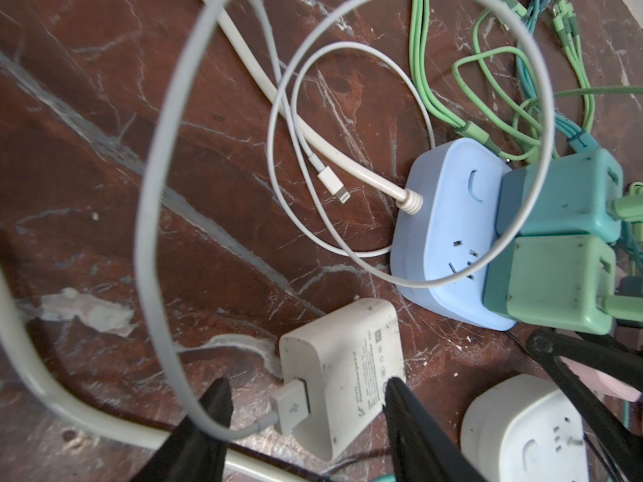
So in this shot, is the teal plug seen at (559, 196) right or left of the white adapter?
Right.

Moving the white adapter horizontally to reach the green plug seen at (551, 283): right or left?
Right.

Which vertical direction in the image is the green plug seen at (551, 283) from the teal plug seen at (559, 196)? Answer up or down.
Down.

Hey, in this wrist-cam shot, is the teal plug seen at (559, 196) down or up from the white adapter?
Up.

